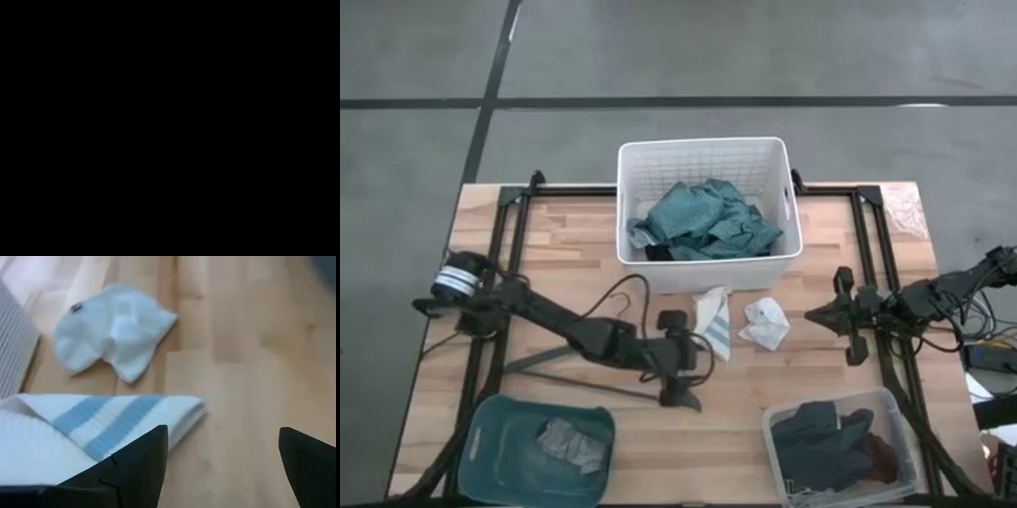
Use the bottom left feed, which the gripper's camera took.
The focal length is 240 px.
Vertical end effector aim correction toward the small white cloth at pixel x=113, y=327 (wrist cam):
Up.
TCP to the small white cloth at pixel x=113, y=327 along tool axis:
124 millimetres.
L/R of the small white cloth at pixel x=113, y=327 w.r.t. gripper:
Left.
